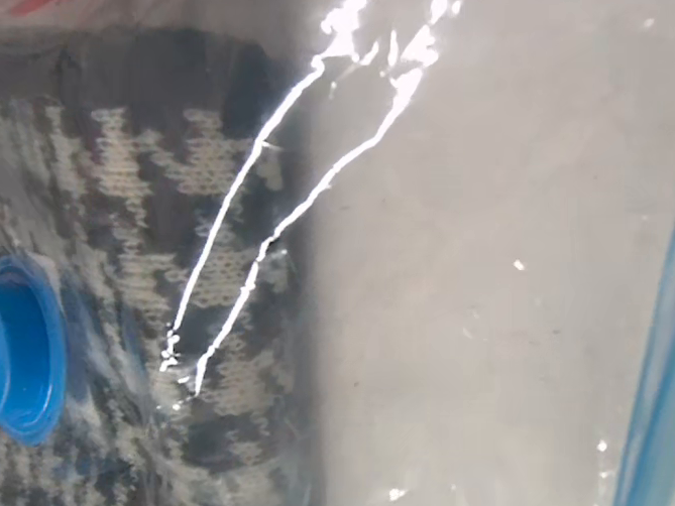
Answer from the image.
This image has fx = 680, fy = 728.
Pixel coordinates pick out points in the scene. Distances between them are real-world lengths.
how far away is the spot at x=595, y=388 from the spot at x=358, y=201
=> ~6.9 cm
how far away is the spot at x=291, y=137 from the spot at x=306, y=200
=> ~1.4 cm
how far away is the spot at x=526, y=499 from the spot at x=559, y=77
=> ~7.6 cm
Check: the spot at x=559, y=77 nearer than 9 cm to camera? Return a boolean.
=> false
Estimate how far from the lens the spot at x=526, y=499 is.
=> It's 12.9 cm away.
